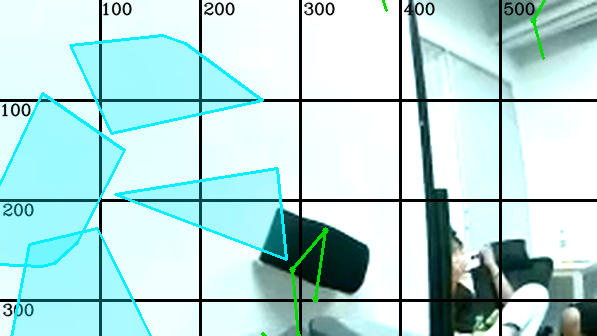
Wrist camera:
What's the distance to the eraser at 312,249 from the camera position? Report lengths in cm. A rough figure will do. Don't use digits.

thirty-two centimetres

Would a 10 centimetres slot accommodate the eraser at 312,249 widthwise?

yes

